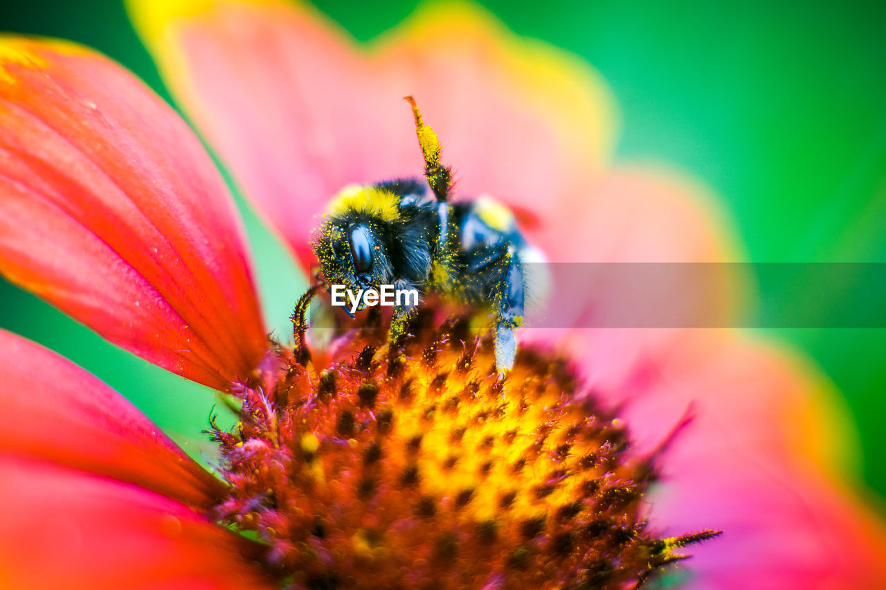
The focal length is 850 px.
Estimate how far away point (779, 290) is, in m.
0.07
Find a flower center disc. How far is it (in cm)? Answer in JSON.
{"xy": [437, 474], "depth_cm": 4.8}
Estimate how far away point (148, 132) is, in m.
0.05
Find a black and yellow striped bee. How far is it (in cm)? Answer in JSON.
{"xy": [427, 245], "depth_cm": 5.2}
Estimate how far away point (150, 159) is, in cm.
5.0
